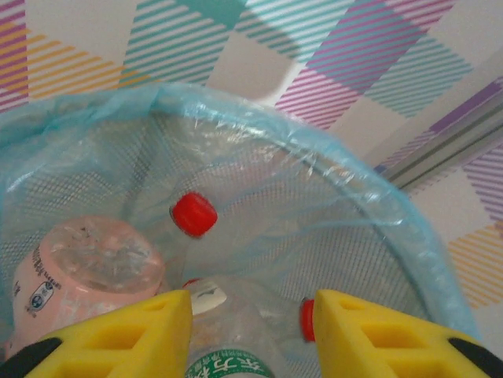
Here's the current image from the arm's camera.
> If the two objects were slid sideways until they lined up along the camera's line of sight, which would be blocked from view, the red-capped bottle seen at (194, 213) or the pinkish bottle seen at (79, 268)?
the red-capped bottle
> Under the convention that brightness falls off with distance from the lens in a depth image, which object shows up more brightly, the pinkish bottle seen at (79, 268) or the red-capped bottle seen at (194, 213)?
the pinkish bottle
